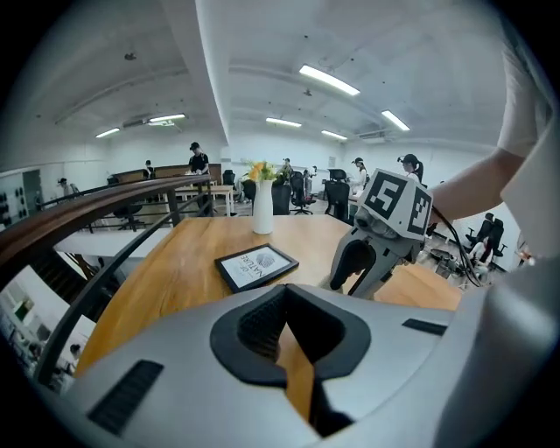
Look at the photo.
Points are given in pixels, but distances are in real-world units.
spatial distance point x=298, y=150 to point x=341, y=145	244 centimetres
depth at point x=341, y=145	595 centimetres
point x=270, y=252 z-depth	45 centimetres
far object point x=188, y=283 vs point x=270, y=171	Point x=270, y=171
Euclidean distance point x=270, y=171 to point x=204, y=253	42 centimetres
